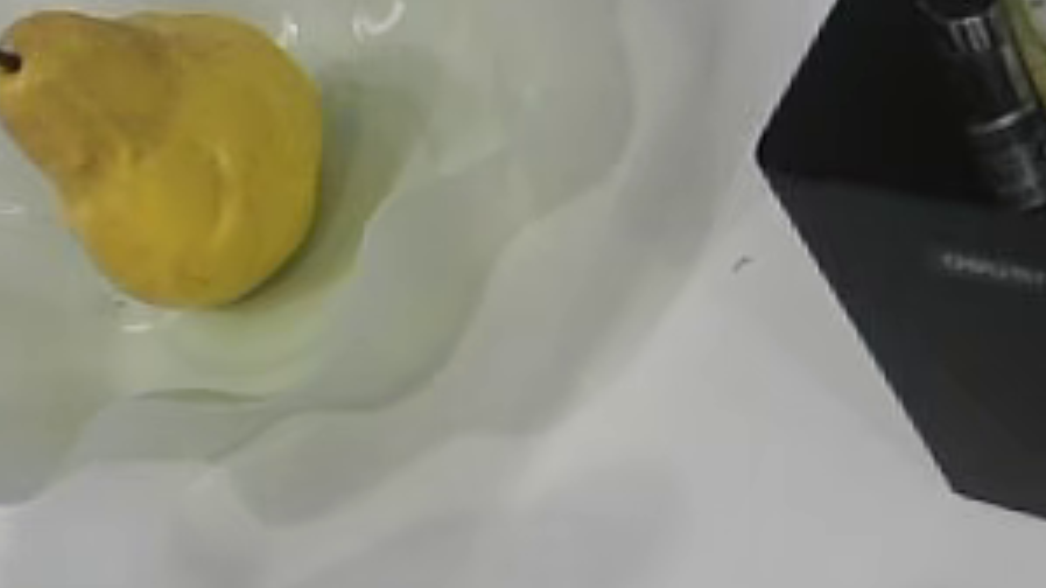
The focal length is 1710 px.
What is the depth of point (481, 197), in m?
0.408
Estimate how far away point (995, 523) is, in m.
0.324
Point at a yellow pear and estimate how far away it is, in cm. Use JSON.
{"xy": [169, 124], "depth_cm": 41.1}
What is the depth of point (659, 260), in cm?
39.7
